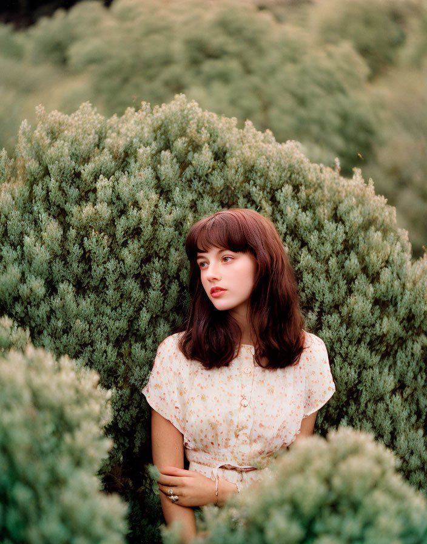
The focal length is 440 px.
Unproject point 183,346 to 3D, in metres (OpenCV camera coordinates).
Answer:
(-0.15, 0.39, 2.25)

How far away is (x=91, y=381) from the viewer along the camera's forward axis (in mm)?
1507

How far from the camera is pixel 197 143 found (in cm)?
295

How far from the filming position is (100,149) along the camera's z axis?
2795 mm

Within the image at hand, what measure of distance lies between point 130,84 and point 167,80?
1.99 feet

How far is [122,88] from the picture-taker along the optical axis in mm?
7004

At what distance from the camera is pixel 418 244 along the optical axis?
248 inches

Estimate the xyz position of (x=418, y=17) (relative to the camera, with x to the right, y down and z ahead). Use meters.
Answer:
(3.63, -4.50, 7.72)

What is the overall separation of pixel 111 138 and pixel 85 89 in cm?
473

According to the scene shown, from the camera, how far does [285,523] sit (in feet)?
3.73

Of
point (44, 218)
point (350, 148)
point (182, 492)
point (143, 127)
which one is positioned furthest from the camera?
point (350, 148)

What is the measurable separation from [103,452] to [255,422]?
1.02 metres

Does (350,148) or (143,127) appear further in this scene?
(350,148)

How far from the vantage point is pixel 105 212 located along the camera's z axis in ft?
8.33

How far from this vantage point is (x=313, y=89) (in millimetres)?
6852

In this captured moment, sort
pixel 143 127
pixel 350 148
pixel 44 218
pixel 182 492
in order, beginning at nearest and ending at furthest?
pixel 182 492 → pixel 44 218 → pixel 143 127 → pixel 350 148

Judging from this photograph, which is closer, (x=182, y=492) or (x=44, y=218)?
(x=182, y=492)

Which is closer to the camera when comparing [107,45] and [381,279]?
[381,279]

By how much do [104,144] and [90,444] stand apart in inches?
80.8

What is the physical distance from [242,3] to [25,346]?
7.44m

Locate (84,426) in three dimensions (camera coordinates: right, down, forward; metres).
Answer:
(-0.38, 0.45, 1.28)

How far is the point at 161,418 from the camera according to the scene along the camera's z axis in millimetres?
2225

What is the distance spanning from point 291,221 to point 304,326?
2.24 ft
